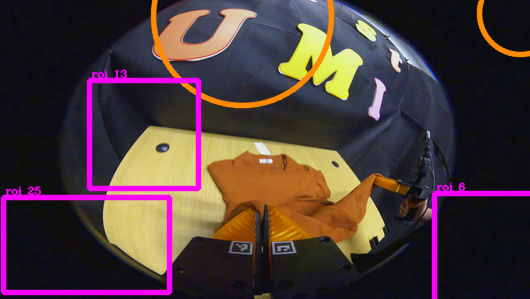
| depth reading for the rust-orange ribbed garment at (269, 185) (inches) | 15.8 |
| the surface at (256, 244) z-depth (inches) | 2.7 |
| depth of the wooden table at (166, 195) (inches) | 10.6 |
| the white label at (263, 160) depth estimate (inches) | 19.9 |
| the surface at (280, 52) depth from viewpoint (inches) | 13.0 |
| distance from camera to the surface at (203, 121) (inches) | 19.5 |
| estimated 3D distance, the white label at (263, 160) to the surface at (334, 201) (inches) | 13.4 |
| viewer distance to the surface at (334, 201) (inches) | 17.2 |
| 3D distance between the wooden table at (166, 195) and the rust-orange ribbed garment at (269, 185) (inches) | 12.3 |
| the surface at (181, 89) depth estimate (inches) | 13.8 |
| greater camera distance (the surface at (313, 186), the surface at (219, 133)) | surface at (219, 133) |
